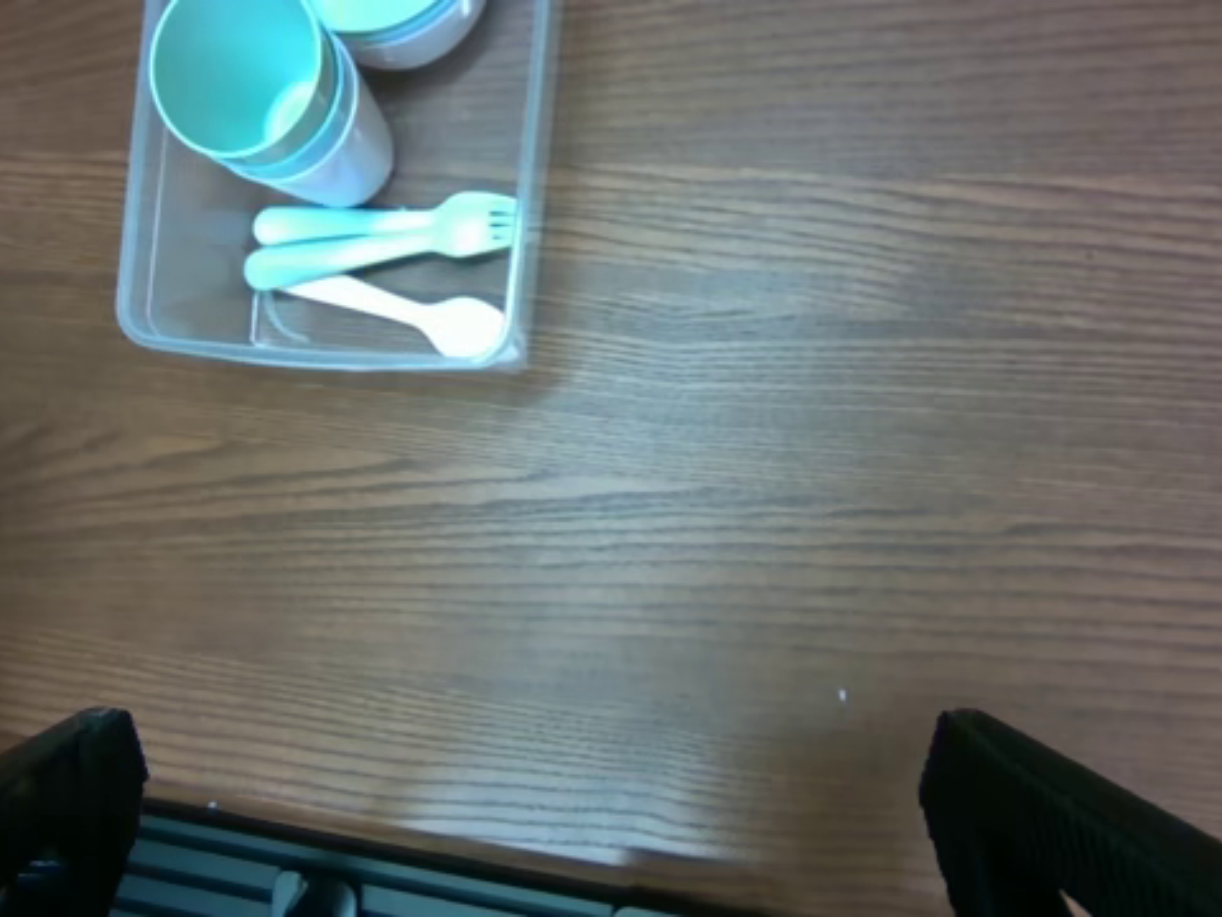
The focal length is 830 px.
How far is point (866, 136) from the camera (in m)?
0.407
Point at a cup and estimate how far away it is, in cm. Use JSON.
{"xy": [263, 100], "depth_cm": 38.6}
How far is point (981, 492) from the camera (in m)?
0.390
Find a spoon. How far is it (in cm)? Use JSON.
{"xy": [462, 322], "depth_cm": 42.7}
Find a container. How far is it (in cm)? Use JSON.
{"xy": [467, 110], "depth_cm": 44.6}
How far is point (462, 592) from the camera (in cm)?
43.5
